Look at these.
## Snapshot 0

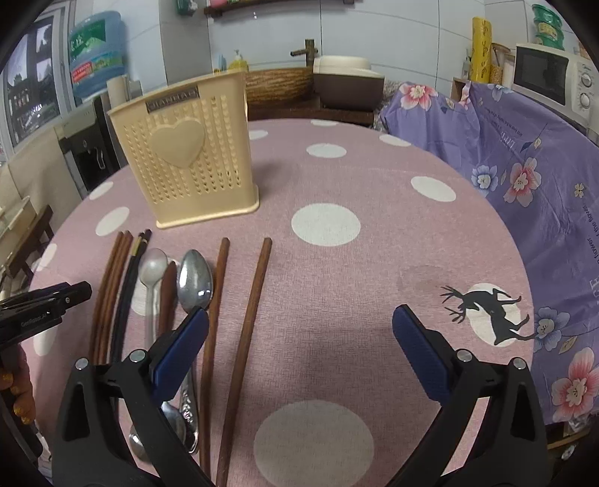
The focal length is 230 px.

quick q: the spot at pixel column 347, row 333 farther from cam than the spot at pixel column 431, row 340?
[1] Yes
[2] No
1
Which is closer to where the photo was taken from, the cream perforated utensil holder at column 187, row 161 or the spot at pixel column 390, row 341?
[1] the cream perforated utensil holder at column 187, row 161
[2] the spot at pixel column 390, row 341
2
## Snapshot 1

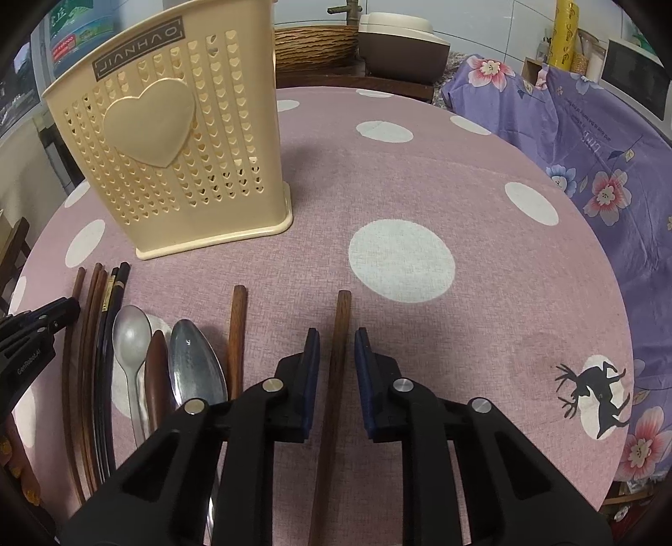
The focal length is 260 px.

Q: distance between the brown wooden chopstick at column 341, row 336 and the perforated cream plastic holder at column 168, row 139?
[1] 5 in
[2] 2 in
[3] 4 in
1
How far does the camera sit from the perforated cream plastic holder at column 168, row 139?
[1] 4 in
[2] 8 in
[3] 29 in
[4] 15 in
1
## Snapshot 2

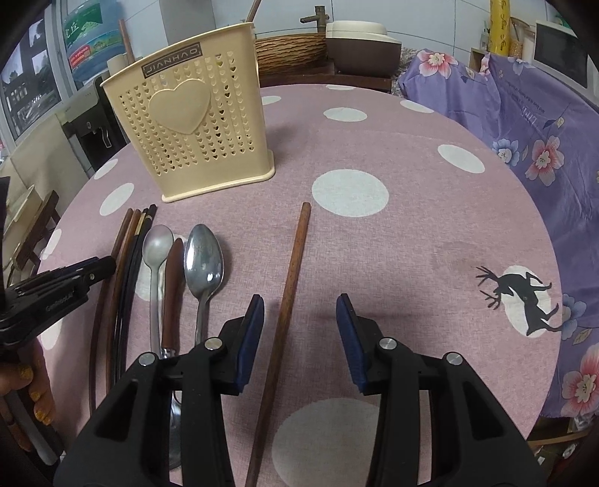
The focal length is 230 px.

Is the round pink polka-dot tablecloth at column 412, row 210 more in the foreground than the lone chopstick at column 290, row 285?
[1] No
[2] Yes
1
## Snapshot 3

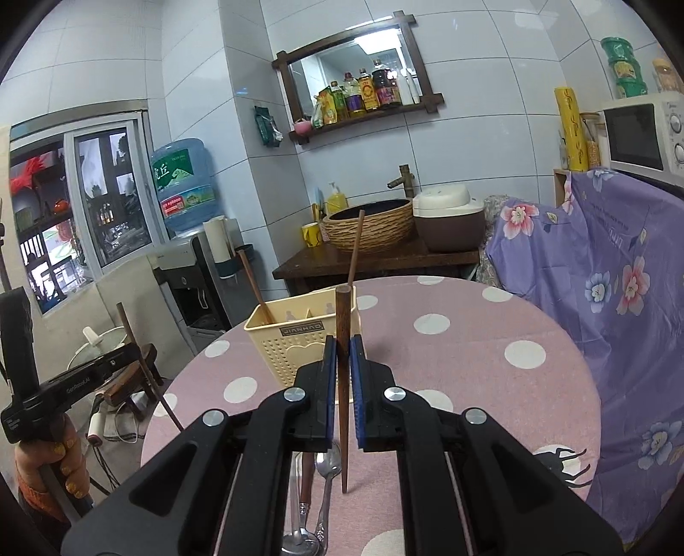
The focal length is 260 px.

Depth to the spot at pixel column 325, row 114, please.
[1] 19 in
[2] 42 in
2
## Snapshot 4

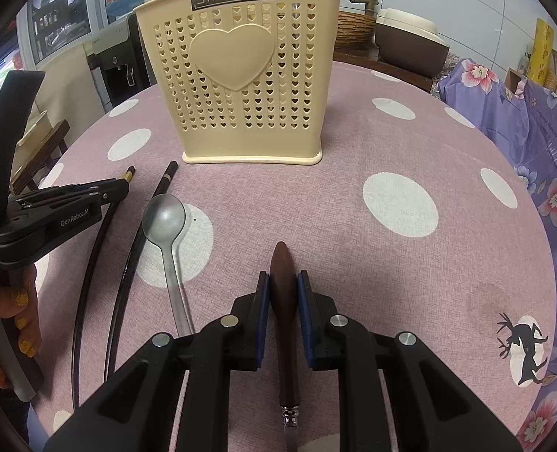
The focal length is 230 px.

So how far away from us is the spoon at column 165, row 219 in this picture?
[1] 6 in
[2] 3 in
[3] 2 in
1
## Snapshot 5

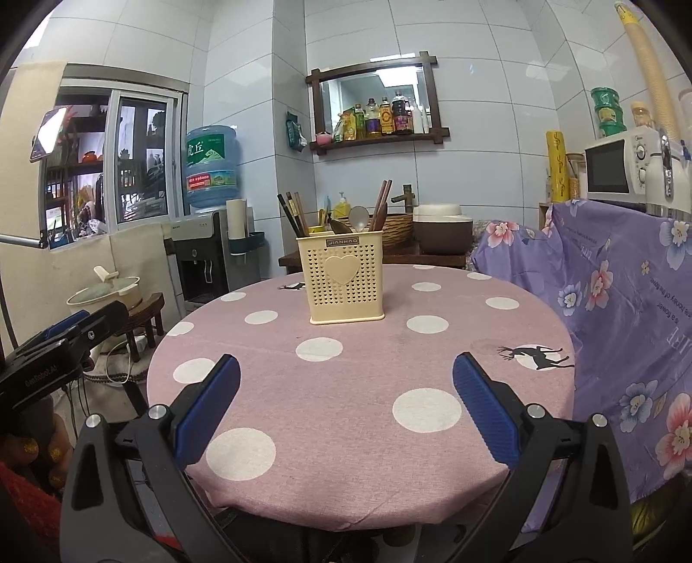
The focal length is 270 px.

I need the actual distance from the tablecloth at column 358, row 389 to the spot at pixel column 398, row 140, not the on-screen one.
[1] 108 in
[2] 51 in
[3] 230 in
2
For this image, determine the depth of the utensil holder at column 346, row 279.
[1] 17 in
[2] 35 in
1
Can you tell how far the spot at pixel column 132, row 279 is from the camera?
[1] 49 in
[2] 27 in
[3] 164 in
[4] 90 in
2
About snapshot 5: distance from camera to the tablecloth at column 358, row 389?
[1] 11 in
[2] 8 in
1
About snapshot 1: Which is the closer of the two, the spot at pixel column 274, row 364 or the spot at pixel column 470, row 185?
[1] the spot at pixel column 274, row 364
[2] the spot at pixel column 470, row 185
1
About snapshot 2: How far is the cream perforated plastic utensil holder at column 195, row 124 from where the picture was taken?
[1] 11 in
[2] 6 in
2
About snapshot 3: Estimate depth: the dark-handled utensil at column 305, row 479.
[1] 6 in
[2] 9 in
2
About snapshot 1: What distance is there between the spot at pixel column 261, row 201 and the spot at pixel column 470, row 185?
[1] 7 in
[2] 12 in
1
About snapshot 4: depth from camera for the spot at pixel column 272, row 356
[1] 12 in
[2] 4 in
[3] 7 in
2
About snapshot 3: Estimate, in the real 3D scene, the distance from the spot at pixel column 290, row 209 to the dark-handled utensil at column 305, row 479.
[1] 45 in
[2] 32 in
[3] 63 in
1
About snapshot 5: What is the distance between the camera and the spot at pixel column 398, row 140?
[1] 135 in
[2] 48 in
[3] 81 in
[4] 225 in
2
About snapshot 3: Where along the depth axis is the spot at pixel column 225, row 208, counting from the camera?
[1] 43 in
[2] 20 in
1
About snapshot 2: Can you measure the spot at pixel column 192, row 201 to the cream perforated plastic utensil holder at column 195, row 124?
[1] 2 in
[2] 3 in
2
